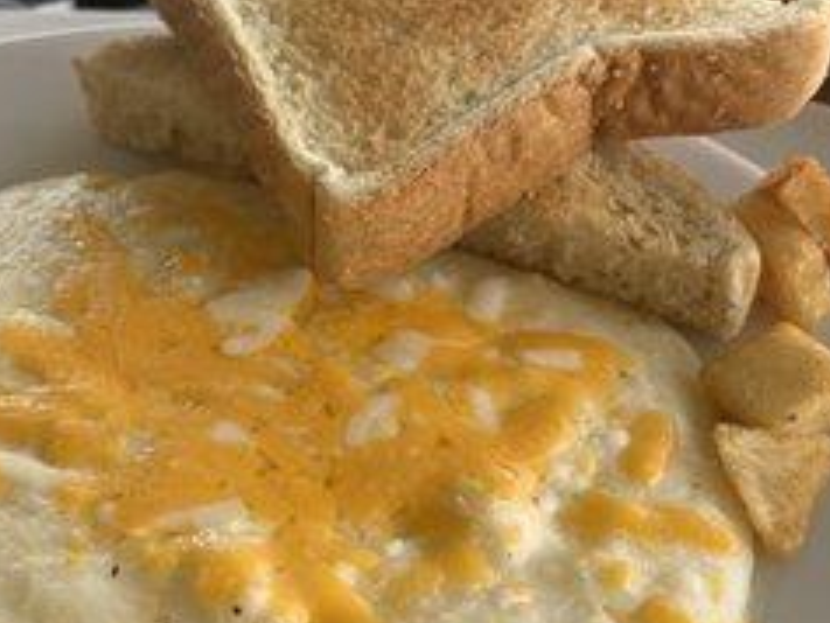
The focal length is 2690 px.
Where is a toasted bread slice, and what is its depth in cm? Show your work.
Pixel: (443, 54)
Opposite edges: (169, 26), (814, 89)
Size in the image = √((814 − 169)² + (89 − 26)²) = 648 px
Physical size ≈ 11.2 cm
Depth = focal length × physical size ÷ size in the image = 2690 × 11.2 ÷ 648 = 46.5 cm
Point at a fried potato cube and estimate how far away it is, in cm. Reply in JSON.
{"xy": [782, 383], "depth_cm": 41.5}
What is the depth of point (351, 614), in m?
0.376
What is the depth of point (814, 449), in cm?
40.7
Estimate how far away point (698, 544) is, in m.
0.394
